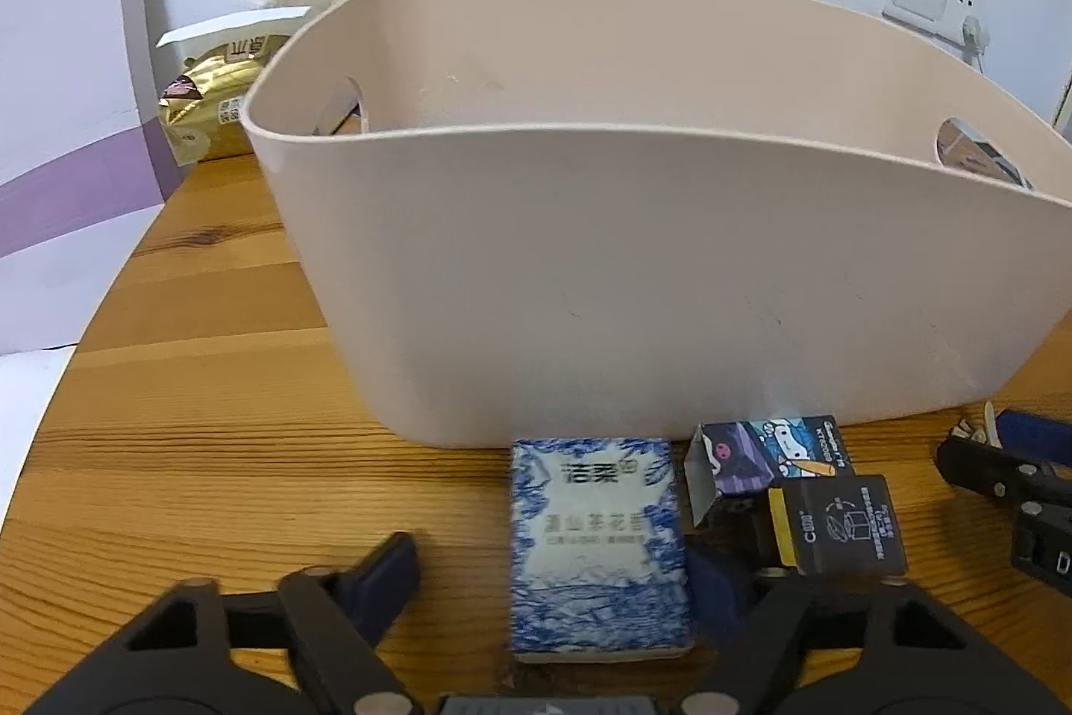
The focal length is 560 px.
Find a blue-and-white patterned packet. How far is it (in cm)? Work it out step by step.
Position in the image: (598, 542)
Endpoints: (512, 550), (682, 547)
Apparent size = √((682 - 512)² + (550 - 547)²) = 170 px
True size ≈ 4.4 cm
Depth = focal length × true size / apparent size = 560 × 4.4 / 170 = 14.5 cm
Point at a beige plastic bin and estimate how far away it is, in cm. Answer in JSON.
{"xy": [611, 202], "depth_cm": 9.4}
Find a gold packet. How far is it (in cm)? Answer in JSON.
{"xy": [201, 104], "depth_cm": 29.1}
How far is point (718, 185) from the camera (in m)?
0.091
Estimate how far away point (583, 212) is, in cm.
9.6
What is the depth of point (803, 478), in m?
0.144
